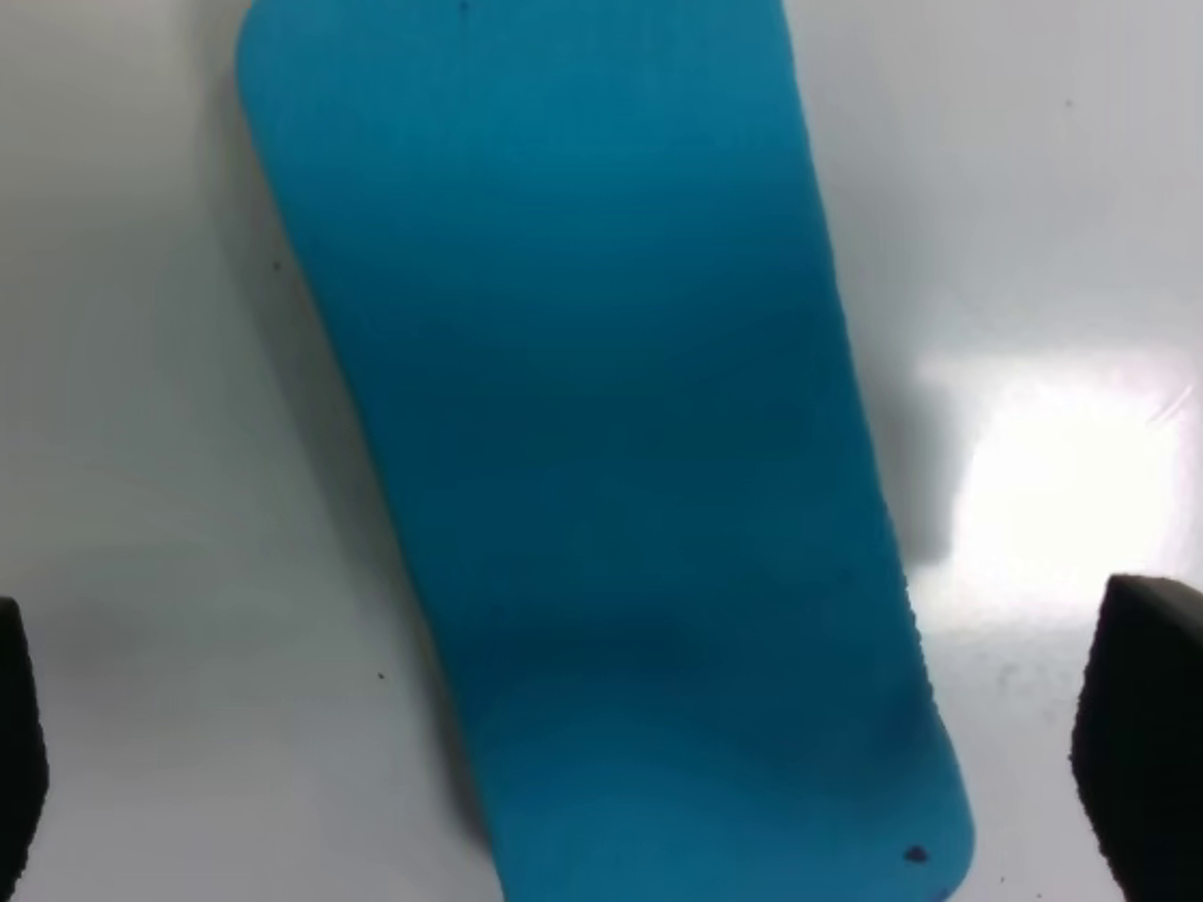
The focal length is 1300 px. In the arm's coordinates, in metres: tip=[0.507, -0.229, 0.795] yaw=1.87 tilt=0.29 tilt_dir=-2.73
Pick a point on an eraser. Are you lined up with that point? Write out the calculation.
Eraser: at (591, 411)
Spot straight below the gripper: (552, 625)
Offset right in the picture ≈ 0.004 m
Offset up in the picture ≈ 0.024 m
Picture right, in the arm's axes = (cos(yaw), sin(yaw)) = (cos(1.87), sin(1.87)) = (-0.295, 0.956)
Picture up, in the arm's axes = (-sin(yaw), cos(yaw)) = (-0.956, -0.295)
Move = offset right × picture right + offset up × picture up = 0.004 × (-0.295, 0.956) + 0.024 × (-0.956, -0.295) = (-0.024, -0.003) m
Target = tip + move = (0.507, -0.229) + (-0.024, -0.003) = (0.483, -0.232) m
Distance to move = √((-0.024)² + (-0.003)²) = 0.024 m
Lined up (within 0.02 m)? 0.024 ≥ 0.02, so no
